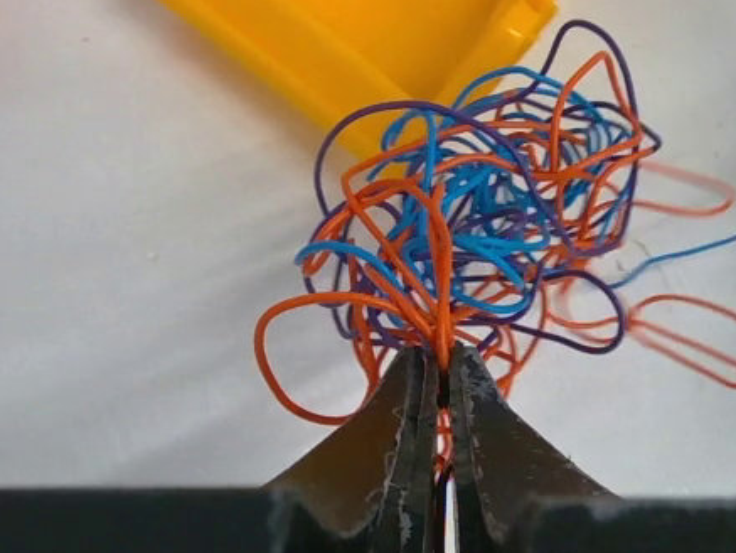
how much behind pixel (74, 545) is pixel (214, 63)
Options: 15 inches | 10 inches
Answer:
10 inches
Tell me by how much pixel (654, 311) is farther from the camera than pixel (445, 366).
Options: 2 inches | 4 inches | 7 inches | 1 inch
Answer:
7 inches
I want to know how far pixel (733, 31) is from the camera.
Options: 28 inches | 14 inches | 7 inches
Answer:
14 inches
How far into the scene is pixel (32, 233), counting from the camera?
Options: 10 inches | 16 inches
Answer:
10 inches
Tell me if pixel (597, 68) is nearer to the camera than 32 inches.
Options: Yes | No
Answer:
Yes
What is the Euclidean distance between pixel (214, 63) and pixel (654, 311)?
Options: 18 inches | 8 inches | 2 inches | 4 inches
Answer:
8 inches
